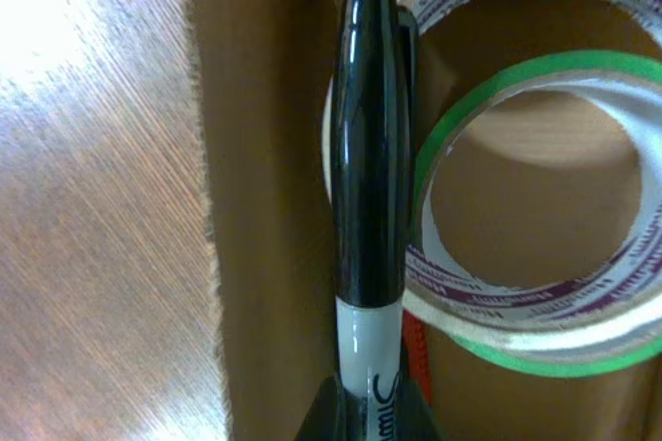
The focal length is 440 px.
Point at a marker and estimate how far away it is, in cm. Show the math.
Location: (371, 149)
Endpoints: (336, 241), (407, 239)
Span in pixels = √((407 - 336)² + (241 - 239)²) = 71 px
Real span ≈ 1.3 cm
Distance from the camera = focal length · real span / span in pixels = 440 · 1.3 / 71 = 8.1 cm
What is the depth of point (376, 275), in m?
0.082
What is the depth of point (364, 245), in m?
0.080
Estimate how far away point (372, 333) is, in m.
0.084
